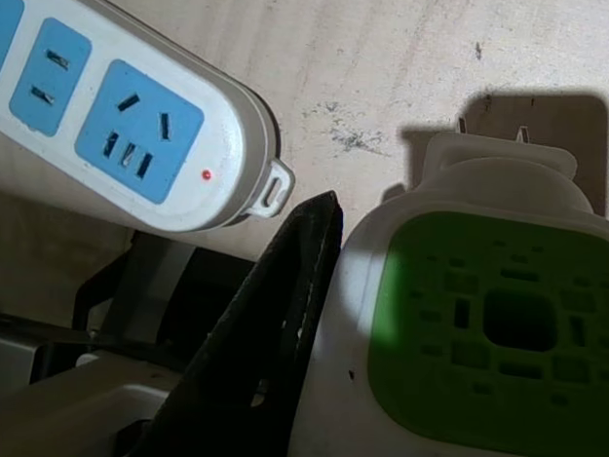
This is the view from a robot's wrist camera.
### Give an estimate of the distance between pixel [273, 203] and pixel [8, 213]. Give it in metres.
1.03 metres.

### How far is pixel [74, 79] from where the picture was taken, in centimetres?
22 centimetres.

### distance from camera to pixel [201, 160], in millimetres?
210 millimetres.

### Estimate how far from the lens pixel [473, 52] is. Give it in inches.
8 inches.

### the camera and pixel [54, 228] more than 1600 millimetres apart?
No.

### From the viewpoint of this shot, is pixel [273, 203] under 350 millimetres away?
Yes.

